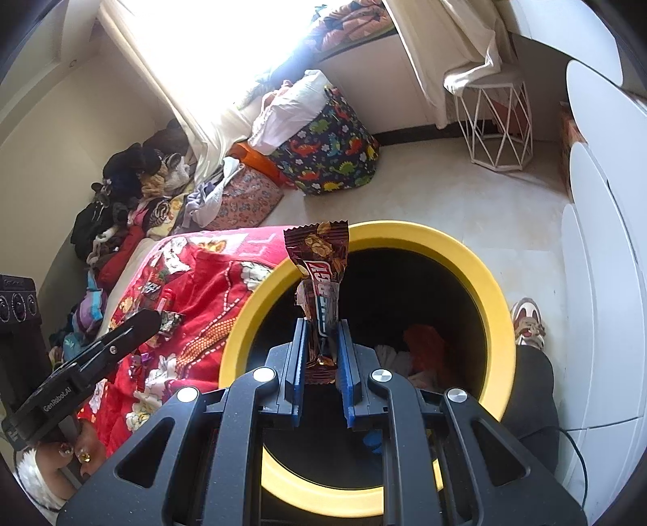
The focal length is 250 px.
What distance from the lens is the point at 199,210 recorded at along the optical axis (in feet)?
4.39

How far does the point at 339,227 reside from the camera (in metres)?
0.12

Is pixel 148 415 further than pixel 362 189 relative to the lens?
No

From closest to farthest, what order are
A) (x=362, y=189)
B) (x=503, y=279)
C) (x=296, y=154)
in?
(x=503, y=279), (x=296, y=154), (x=362, y=189)

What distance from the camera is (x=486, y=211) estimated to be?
2.521 ft

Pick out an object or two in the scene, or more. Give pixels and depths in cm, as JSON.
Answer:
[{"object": "brown candy wrapper", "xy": [318, 275], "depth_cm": 11.9}, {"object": "yellow-rimmed bin", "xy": [491, 283], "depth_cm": 15.2}]

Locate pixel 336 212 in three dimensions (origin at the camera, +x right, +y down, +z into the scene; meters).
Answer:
(0.070, -0.268, 1.220)

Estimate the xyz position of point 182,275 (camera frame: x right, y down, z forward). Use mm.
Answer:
(-280, 20, 445)

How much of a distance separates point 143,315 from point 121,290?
1328 mm

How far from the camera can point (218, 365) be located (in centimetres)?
27.4

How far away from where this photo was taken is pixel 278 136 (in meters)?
1.01

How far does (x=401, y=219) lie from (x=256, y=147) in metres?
0.76

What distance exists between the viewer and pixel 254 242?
408mm

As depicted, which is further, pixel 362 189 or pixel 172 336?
pixel 362 189

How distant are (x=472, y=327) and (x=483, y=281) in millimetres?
47

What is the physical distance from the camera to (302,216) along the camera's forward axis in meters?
1.36

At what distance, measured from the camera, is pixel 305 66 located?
1020mm

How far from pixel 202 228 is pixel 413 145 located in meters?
1.37
